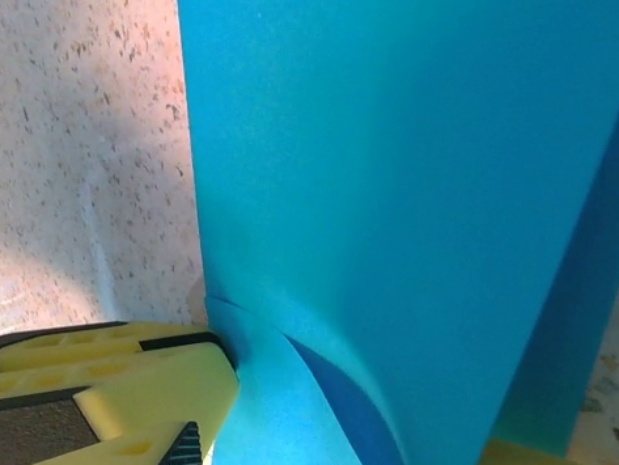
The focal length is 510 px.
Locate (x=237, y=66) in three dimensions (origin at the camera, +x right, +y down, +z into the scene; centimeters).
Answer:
(-1.5, -3.5, 10.8)

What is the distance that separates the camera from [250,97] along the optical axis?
108mm

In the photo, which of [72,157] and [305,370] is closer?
[305,370]

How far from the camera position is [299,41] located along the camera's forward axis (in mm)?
95

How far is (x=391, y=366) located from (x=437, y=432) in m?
0.019

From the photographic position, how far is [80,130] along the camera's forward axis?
172 mm

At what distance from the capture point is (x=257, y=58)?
103 mm

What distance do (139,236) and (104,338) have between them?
3.7 cm

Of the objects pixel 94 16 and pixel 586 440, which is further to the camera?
pixel 94 16

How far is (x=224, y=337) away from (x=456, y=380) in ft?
0.231

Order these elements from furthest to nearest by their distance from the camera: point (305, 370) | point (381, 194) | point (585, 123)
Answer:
point (305, 370)
point (381, 194)
point (585, 123)

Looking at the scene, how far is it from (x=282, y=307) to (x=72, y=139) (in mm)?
109

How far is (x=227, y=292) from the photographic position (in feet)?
0.439

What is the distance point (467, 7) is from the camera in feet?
0.238

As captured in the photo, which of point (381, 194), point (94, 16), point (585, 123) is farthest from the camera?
point (94, 16)

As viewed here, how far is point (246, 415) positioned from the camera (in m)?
0.141

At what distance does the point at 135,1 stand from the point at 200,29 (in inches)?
1.15

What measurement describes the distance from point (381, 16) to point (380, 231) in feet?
0.116

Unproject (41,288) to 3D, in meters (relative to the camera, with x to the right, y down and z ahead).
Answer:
(-0.137, 0.029, 0.256)

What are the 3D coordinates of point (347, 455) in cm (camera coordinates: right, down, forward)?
(0.9, 5.0, 11.3)

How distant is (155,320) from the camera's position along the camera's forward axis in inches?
6.79

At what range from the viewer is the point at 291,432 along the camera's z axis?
0.417ft

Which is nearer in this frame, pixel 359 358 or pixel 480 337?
pixel 480 337
